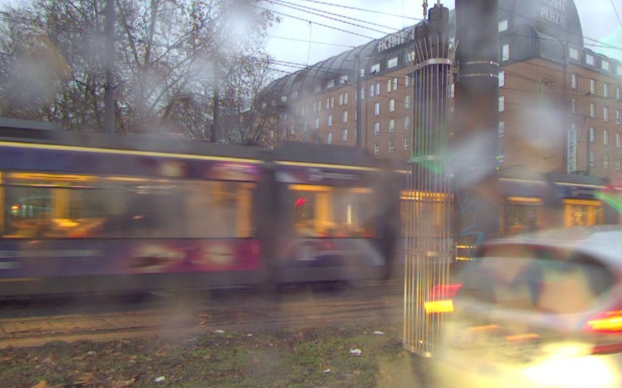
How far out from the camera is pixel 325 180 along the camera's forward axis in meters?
14.8

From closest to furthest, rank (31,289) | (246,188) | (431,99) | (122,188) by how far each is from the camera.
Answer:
1. (431,99)
2. (31,289)
3. (122,188)
4. (246,188)

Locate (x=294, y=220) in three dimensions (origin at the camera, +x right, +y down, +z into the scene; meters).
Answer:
(-0.38, 0.61, 14.57)

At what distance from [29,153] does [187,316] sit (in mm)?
4352

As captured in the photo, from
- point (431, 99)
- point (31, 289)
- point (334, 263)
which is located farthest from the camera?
point (334, 263)

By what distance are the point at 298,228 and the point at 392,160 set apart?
8.27 meters

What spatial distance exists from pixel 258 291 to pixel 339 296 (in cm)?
203

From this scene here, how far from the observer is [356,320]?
380 inches

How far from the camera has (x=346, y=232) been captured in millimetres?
15227

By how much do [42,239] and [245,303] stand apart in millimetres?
3946

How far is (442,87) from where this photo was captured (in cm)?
617

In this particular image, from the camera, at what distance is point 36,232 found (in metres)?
11.7

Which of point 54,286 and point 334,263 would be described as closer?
point 54,286

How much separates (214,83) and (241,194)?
26.1 meters

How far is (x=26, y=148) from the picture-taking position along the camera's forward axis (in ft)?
38.1

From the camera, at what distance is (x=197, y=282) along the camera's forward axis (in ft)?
42.8

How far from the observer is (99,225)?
40.1ft

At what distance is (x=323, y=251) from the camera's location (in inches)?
584

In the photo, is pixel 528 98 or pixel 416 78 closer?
pixel 416 78

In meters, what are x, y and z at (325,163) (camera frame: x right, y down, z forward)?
(0.36, -0.71, 15.10)

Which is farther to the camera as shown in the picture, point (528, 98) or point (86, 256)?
point (528, 98)

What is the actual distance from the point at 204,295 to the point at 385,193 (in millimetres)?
7627

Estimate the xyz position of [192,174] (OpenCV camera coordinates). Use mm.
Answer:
(-2533, -405, 13298)
